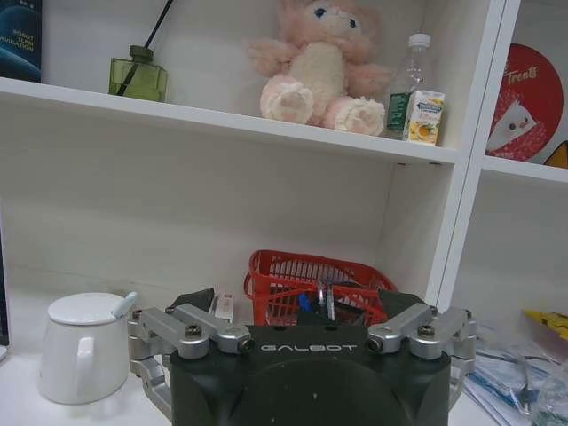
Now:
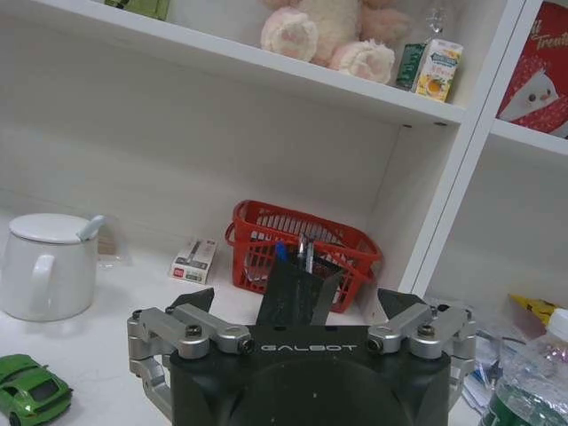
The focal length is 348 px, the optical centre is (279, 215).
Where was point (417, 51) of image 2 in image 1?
[403, 99]
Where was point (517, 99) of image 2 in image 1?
[499, 129]
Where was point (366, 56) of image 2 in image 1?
[358, 112]
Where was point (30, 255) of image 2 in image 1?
[71, 339]
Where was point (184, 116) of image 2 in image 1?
[190, 178]
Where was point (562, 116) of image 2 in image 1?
[541, 140]
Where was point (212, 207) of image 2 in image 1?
[225, 260]
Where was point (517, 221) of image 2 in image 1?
[518, 238]
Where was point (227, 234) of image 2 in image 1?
[245, 288]
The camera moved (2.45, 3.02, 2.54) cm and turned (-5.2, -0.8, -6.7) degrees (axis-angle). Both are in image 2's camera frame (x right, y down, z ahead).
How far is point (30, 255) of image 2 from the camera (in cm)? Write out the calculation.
Match in image 1: (71, 339)
Lens distortion: small
With the camera's turn undone = (71, 339) rotated by (5.2, 0.8, 6.7) degrees = (72, 280)
Shift in x = 72 - 30 = 42 px
Pixels from centre = 72 - 279 = -207 px
Depth = (focal length * move right - pixels from centre * move ahead) / shift = (348 * 2.45 - (-207) * 2.54) / 42 = (852.6 - (-525.78)) / 42 = 1378.38 / 42 = 32.8 cm
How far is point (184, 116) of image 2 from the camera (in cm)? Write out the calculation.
Match in image 1: (190, 178)
Lens distortion: small
With the camera's turn undone = (190, 178) rotated by (5.2, 0.8, 6.7) degrees = (201, 136)
Shift in y = 136 - 116 = 20 px
Pixels from centre = 136 - 215 = -79 px
Depth = (focal length * move down - pixels from centre * move ahead) / shift = (348 * 3.02 - (-79) * 2.54) / 20 = (1050.96 - (-200.66)) / 20 = 1251.62 / 20 = 62.6 cm
